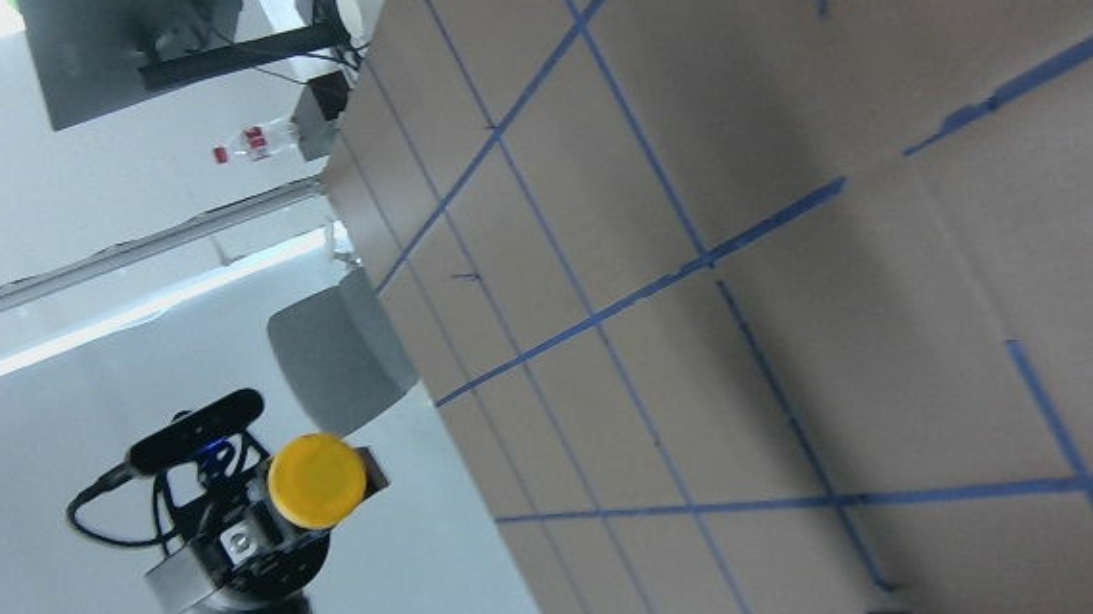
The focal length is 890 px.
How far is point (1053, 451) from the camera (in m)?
0.570
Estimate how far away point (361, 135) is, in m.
1.386
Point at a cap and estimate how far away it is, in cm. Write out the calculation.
Location: (317, 476)
Endpoints: (283, 447), (349, 514)
Apparent size = sqrt((349 - 283)^2 + (514 - 447)^2) = 94 px
True size: about 4.4 cm
Distance = focal length * true size / apparent size = 890 * 4.4 / 94 = 41.7 cm
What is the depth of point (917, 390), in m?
0.645
